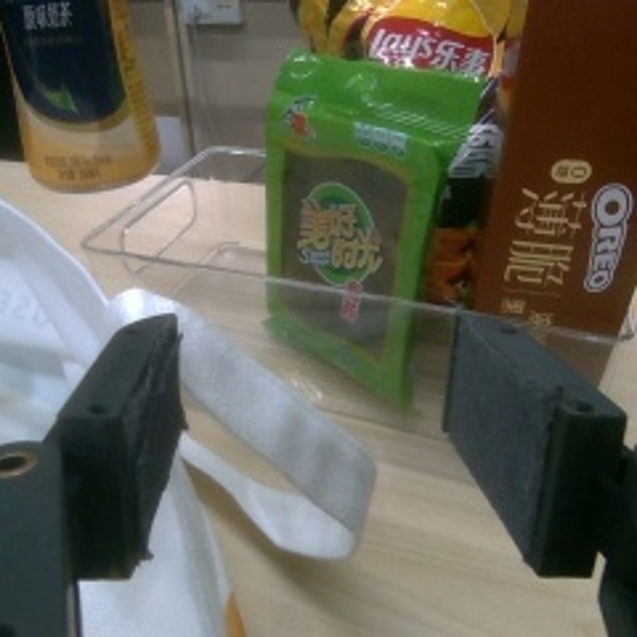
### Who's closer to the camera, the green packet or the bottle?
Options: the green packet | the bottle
the bottle

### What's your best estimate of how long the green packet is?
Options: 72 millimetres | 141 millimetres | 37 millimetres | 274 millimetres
141 millimetres

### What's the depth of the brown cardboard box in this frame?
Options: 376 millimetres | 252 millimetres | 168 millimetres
168 millimetres

